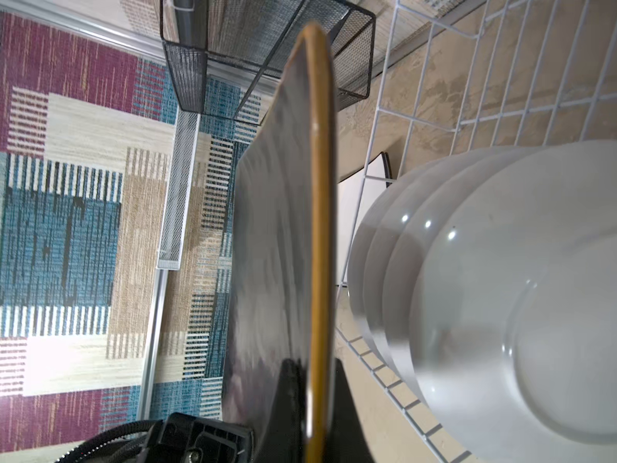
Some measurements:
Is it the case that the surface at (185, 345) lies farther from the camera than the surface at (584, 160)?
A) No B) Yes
B)
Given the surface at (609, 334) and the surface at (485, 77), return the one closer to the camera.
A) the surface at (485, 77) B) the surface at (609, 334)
B)
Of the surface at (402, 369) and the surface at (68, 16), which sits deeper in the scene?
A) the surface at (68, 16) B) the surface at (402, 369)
A)
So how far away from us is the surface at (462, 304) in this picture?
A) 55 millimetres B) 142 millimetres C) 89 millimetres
B)
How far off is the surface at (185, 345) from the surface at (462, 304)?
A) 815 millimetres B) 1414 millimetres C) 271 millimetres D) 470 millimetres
A)
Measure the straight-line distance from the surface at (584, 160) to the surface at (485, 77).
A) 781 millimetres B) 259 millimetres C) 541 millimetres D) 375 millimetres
B)
